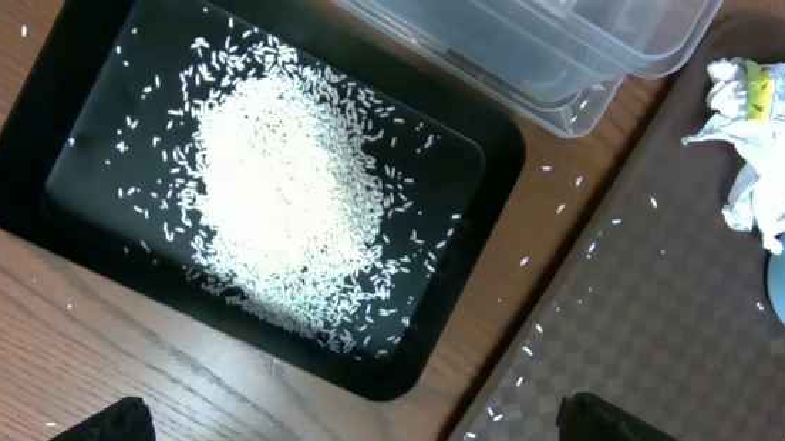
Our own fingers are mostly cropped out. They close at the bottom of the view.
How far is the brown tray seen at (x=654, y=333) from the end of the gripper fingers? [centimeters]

31.1 cm.

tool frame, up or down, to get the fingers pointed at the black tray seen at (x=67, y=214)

Down.

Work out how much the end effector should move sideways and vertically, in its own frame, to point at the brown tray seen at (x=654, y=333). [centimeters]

Right by 21.2 cm; down by 11.7 cm.

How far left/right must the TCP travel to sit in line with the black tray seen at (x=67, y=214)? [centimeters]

Left by 18.0 cm.

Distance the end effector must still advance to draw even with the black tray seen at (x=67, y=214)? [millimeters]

201 mm.

